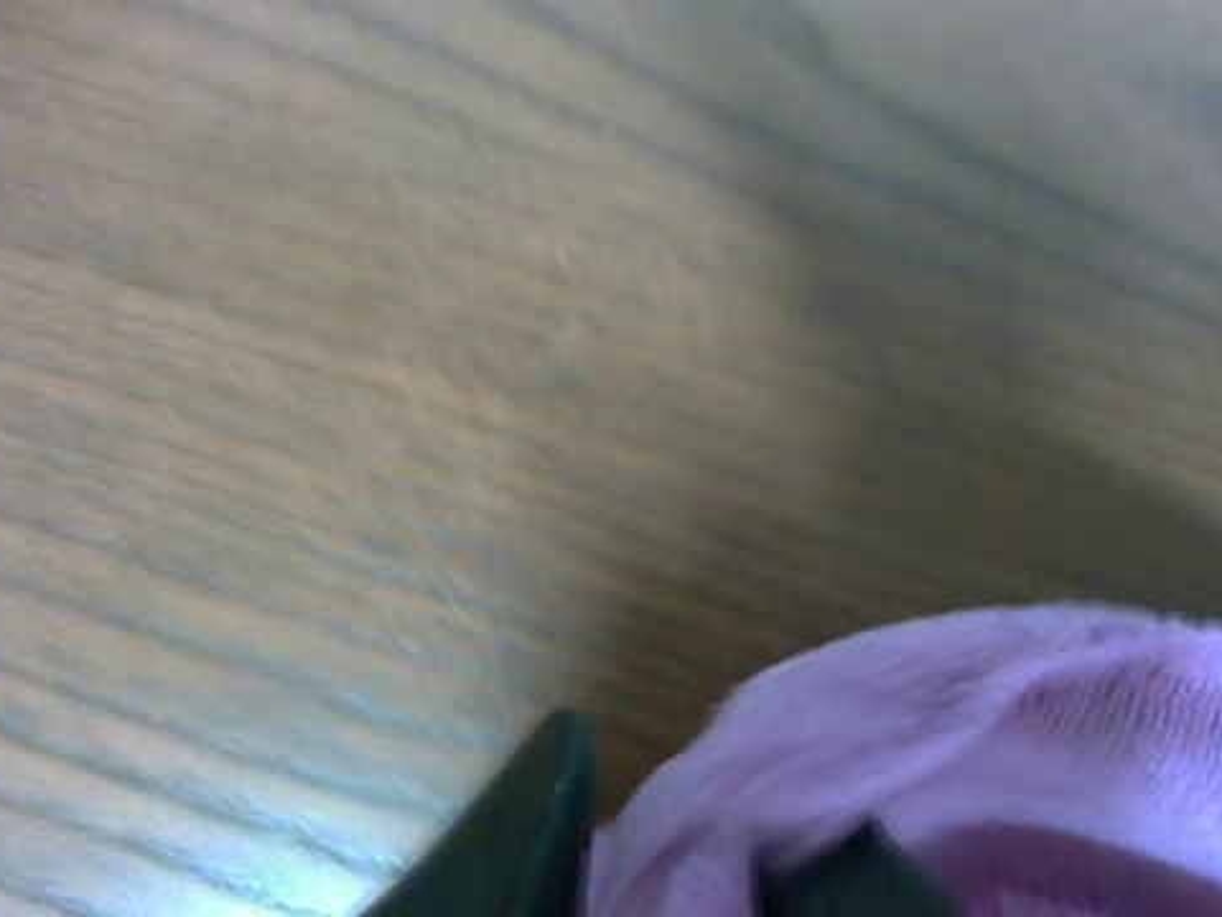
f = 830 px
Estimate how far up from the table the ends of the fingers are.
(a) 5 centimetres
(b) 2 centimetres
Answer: (a) 5 centimetres
